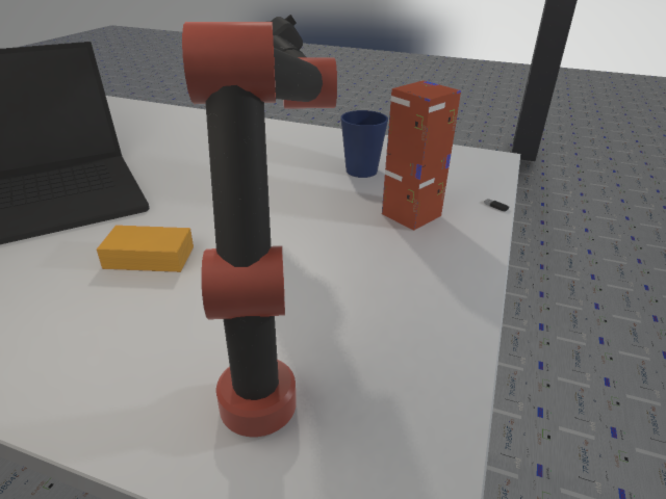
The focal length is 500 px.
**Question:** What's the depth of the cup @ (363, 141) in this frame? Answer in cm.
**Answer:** 85.4 centimeters

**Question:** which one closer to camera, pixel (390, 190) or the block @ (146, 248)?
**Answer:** the block @ (146, 248)

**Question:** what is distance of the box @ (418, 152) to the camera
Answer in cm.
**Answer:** 68.6 centimeters

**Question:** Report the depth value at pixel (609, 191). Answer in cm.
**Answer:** 242.9 centimeters

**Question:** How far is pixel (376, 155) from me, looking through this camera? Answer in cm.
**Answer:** 88.1 centimeters

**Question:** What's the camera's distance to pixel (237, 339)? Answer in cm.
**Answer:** 39.8 centimeters

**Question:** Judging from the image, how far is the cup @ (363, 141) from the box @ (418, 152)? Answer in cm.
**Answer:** 18.8 centimeters

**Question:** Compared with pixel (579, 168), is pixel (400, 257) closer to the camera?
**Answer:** yes

